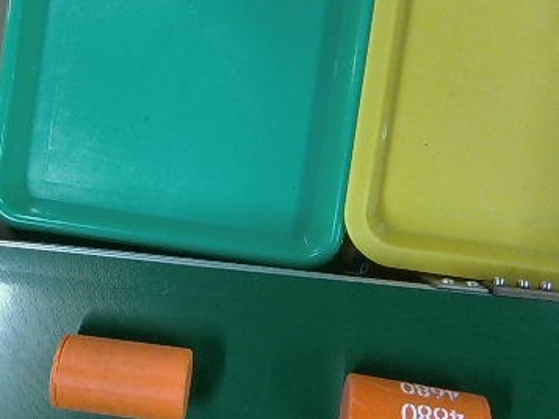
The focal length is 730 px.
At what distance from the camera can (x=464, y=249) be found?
0.52m

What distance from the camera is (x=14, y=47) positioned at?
496 millimetres

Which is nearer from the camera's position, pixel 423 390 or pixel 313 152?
pixel 423 390

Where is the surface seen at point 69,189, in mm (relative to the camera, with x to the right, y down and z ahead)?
(-153, -14, 519)

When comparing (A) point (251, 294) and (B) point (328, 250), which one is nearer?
(A) point (251, 294)

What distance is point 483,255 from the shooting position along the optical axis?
0.51 metres

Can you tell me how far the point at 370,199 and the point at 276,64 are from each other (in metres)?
0.12

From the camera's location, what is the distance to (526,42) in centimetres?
52.6

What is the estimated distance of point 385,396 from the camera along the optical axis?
1.444ft

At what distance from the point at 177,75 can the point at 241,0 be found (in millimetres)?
70

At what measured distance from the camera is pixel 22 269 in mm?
452

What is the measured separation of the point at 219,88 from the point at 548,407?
0.30 m

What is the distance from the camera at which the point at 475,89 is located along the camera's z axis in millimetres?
526

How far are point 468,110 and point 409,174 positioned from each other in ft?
0.20

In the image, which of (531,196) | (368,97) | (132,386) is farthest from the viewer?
(531,196)

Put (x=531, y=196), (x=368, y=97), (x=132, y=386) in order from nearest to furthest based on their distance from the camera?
(x=132, y=386) < (x=368, y=97) < (x=531, y=196)

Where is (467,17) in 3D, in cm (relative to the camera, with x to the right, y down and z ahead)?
(13.0, -13.4, 52.4)

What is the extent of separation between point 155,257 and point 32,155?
0.14 meters

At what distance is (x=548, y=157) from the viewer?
53.0cm

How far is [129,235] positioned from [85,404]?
0.402 feet

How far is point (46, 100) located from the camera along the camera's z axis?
0.52 m

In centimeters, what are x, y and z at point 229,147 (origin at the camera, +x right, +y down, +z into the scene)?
(-3.6, -4.4, 52.2)

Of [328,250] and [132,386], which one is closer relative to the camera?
[132,386]
